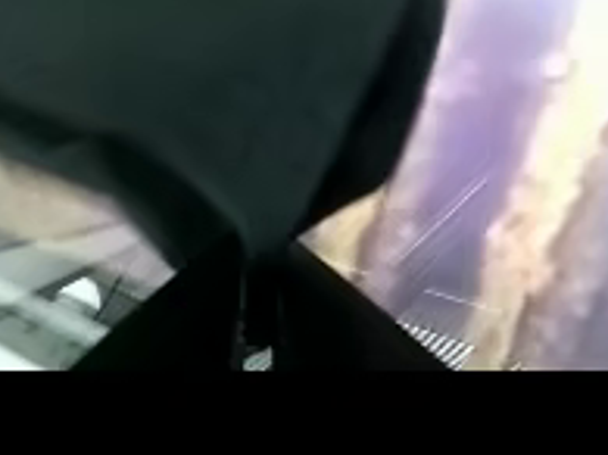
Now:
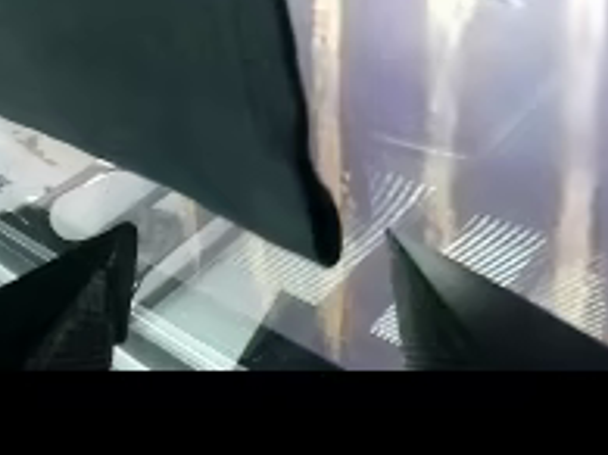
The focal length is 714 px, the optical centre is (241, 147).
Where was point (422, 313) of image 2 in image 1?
on the gripper
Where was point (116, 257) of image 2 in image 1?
on the gripper
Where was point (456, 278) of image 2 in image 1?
on the gripper
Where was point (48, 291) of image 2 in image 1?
on the gripper
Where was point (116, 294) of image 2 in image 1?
on the gripper
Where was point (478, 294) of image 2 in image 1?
on the gripper
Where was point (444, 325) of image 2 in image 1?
on the gripper
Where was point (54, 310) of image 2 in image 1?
on the gripper
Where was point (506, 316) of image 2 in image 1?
on the gripper
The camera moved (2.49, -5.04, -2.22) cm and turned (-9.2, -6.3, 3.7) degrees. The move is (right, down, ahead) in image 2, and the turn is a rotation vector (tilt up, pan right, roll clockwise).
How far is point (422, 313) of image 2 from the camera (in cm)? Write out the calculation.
Match in image 1: it moves with the camera, so can't triangulate
Estimated depth ~ 14.1 cm
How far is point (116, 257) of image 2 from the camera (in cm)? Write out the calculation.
Match in image 1: it moves with the camera, so can't triangulate
Estimated depth ~ 14.6 cm
